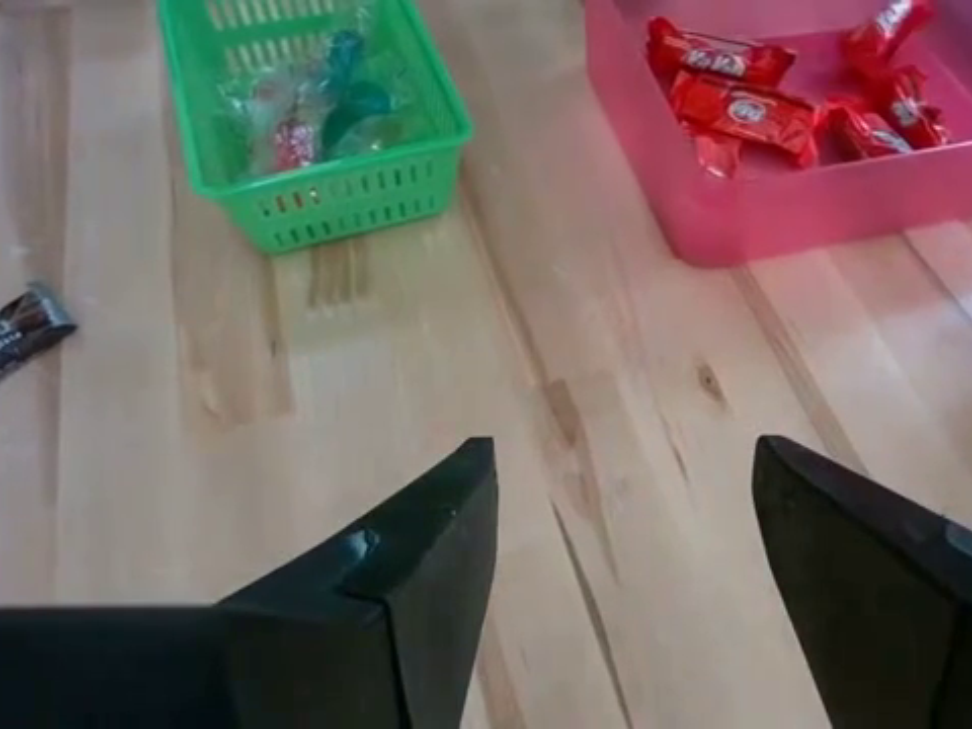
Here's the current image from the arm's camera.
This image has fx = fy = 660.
Which is nearer the fingertip pads, the red candy near (750,61) or the green basket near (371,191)? Answer: The green basket.
How much does the wrist need to advance for the fingertips to be even with the red-wrapped candy bar near (750,112), in cm? A rough figure will do. Answer: 29 centimetres.
What lateral correction lines the TCP up with the red-wrapped candy bar near (750,112), in cm? A rough figure will do. Answer: Right by 8 centimetres.
